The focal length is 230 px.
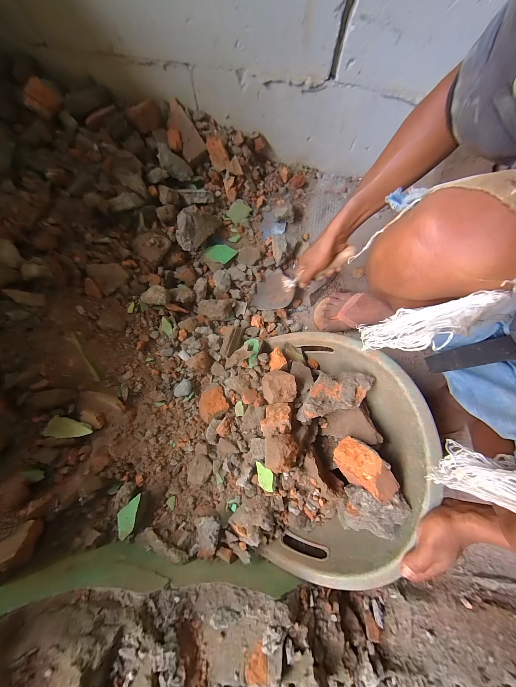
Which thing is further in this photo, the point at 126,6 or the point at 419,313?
the point at 126,6

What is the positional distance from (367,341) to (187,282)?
44.4cm

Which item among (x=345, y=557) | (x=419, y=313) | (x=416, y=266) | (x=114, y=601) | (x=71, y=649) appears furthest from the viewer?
(x=345, y=557)

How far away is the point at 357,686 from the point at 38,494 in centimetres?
61.3

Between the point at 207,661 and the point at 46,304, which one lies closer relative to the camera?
the point at 207,661

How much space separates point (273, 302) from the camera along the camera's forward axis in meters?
0.576

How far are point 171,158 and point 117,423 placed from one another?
1.997 feet

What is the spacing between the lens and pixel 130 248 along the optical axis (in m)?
0.527

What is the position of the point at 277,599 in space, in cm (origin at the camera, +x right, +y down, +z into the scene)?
(3.0, 39.6, 35.4)

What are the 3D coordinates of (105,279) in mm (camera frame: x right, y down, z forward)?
(-311, -131, 467)

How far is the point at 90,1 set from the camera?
40.5cm

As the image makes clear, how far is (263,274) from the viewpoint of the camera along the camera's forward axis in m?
0.593

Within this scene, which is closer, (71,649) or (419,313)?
(419,313)

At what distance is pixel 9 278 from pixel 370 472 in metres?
0.701

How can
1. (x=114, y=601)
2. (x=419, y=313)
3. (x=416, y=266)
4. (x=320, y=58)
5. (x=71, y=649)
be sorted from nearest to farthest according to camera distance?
1. (x=416, y=266)
2. (x=419, y=313)
3. (x=71, y=649)
4. (x=114, y=601)
5. (x=320, y=58)

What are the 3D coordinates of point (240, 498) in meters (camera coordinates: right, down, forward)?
(-0.033, 0.289, 0.429)

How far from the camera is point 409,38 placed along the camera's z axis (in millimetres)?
414

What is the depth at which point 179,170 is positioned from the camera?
21.93 inches

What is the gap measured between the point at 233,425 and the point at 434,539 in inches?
13.64

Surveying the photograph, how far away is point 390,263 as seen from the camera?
0.699 feet

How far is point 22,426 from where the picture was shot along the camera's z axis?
1.349 feet

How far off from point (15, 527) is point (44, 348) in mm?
285

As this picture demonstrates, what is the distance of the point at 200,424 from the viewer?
483 millimetres
